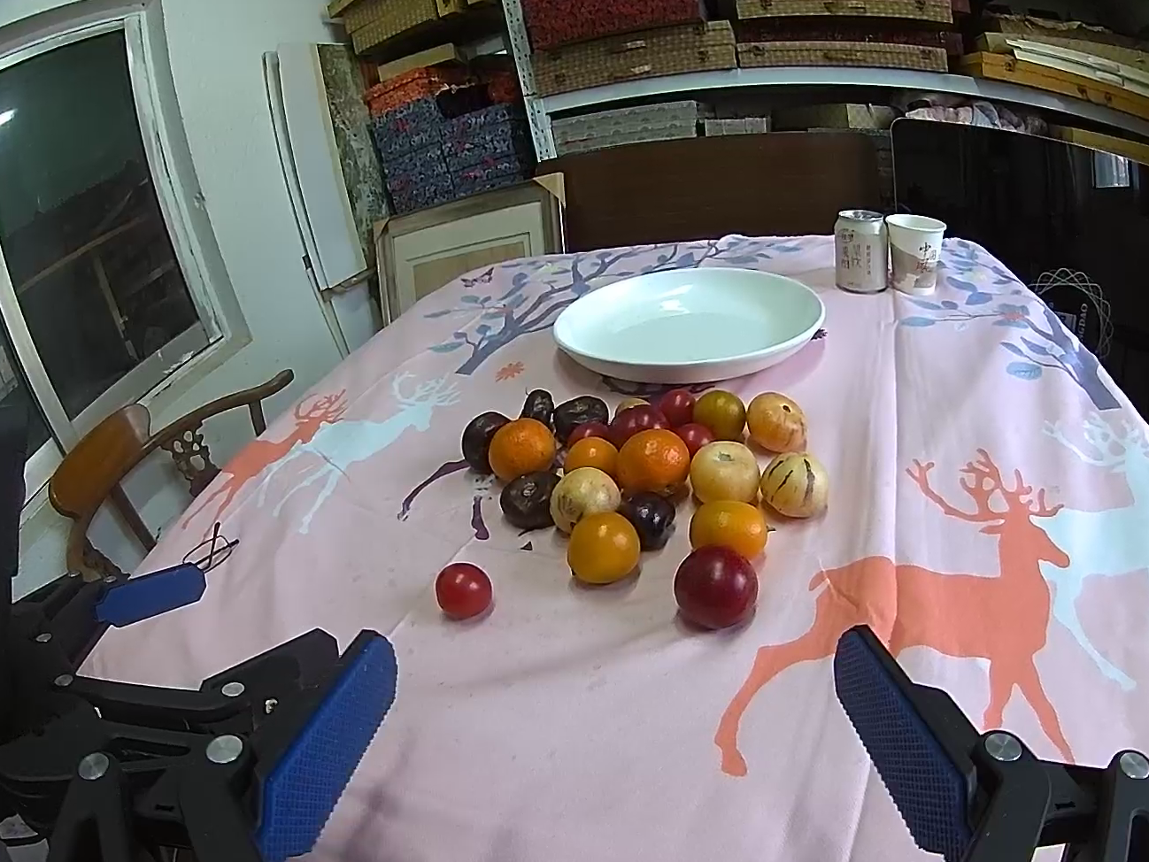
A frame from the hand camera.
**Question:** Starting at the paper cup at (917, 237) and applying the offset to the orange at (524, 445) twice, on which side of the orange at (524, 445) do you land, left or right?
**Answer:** Left.

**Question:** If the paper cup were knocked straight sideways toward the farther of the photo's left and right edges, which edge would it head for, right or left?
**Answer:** Left.

